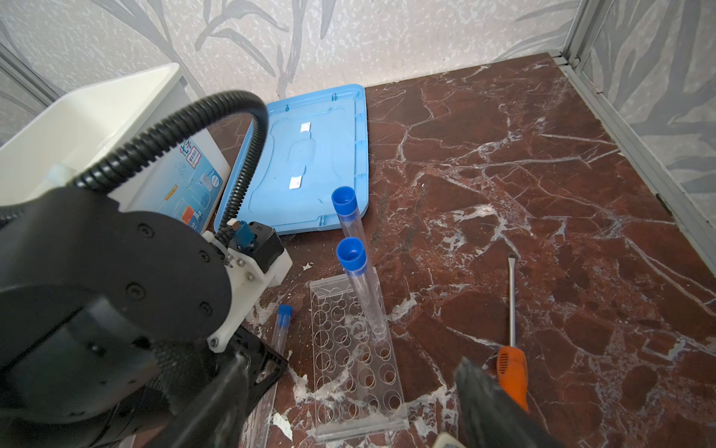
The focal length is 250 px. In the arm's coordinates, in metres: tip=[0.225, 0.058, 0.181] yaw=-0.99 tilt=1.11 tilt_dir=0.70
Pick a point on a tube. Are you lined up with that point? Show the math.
Tube: pixel (351, 254)
Going straight down, the gripper lands at: (391, 401)
Error right in the image: about 0.000 m
Error up in the image: about 0.056 m
Image right, in the arm's axes = (cos(yaw), sin(yaw)) = (cos(-0.99), sin(-0.99)) = (0.549, -0.836)
Image up, in the arm's axes = (-sin(yaw), cos(yaw)) = (0.836, 0.549)
Move = error right * image right + error up * image up = 0.000 * (0.549, -0.836) + 0.056 * (0.836, 0.549) = (0.047, 0.031) m
Target = tip + move = (0.225, 0.058) + (0.047, 0.031) = (0.272, 0.089) m
Distance to move = sqrt(0.047^2 + 0.031^2) = 0.056 m
Lined up (within 0.02 m)? 0.056 >= 0.02, so no
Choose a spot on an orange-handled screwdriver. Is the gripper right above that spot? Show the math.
Orange-handled screwdriver: pixel (511, 357)
Going straight down, the gripper lands at: (391, 401)
Error right in the image: about 0.107 m
Error up in the image: about 0.026 m
Image right, in the arm's axes = (cos(yaw), sin(yaw)) = (cos(-0.99), sin(-0.99)) = (0.549, -0.836)
Image up, in the arm's axes = (-sin(yaw), cos(yaw)) = (0.836, 0.549)
Move = error right * image right + error up * image up = 0.107 * (0.549, -0.836) + 0.026 * (0.836, 0.549) = (0.080, -0.075) m
Target = tip + move = (0.225, 0.058) + (0.080, -0.075) = (0.305, -0.017) m
Distance to move = sqrt(0.080^2 + (-0.075)^2) = 0.110 m
Lined up (within 0.02 m)? 0.110 >= 0.02, so no
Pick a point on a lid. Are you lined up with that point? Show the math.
Lid: pixel (314, 156)
Going straight down, the gripper lands at: (391, 401)
Error right in the image: about -0.097 m
Error up in the image: about 0.341 m
Image right, in the arm's axes = (cos(yaw), sin(yaw)) = (cos(-0.99), sin(-0.99)) = (0.549, -0.836)
Image up, in the arm's axes = (-sin(yaw), cos(yaw)) = (0.836, 0.549)
Move = error right * image right + error up * image up = -0.097 * (0.549, -0.836) + 0.341 * (0.836, 0.549) = (0.232, 0.268) m
Target = tip + move = (0.225, 0.058) + (0.232, 0.268) = (0.457, 0.326) m
Distance to move = sqrt(0.232^2 + 0.268^2) = 0.354 m
Lined up (within 0.02 m)? 0.354 >= 0.02, so no
